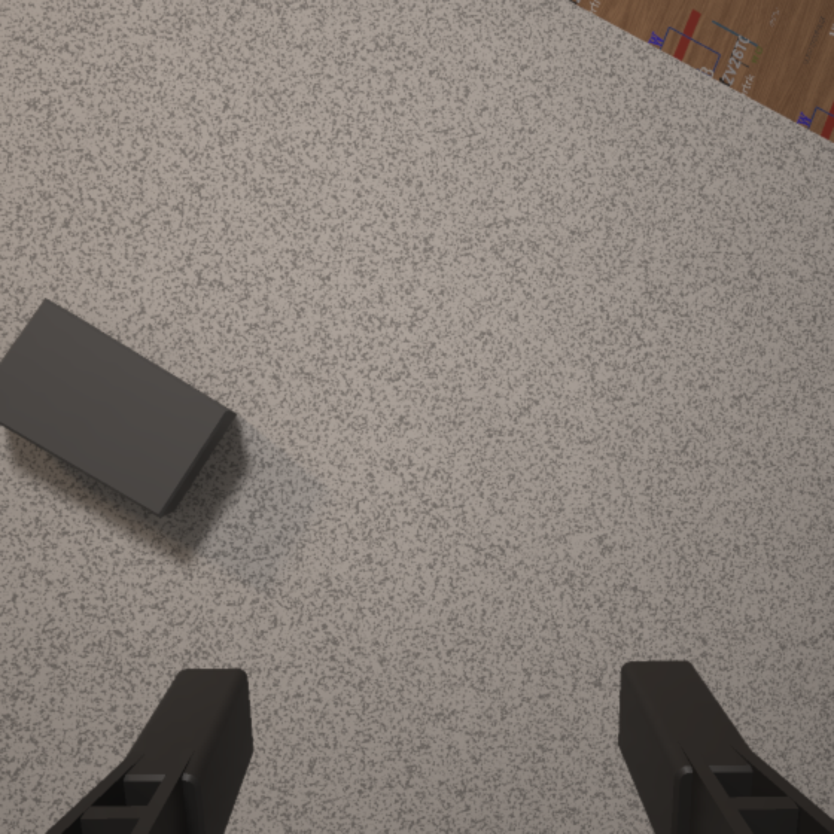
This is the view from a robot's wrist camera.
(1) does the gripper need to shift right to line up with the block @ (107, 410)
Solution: no
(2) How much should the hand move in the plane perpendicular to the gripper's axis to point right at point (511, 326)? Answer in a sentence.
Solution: Along its own axes, the gripper should go toward point (511, 326) by 4.4 centimetres to the right and 3.9 centimetres up.
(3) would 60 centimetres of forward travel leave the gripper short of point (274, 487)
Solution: no
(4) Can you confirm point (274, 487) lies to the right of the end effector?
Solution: no
